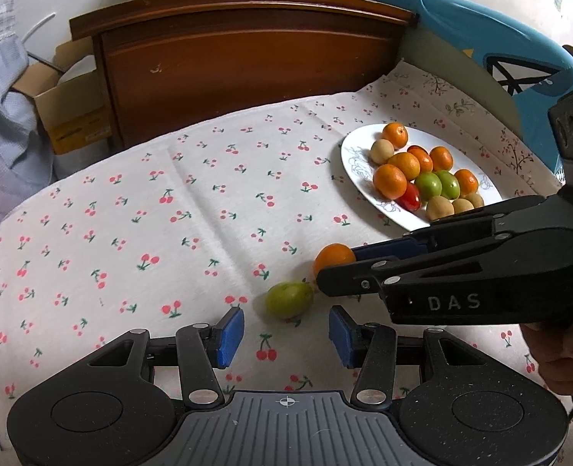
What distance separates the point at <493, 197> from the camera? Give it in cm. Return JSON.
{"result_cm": 27.9}
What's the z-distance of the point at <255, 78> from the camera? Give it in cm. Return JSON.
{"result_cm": 35.5}
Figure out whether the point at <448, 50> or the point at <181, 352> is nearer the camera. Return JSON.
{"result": "point at <181, 352>"}
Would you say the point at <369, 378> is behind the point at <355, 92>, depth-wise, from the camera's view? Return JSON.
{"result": false}
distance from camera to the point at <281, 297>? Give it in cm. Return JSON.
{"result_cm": 17.1}
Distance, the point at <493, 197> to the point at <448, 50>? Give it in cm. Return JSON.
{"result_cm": 24.1}
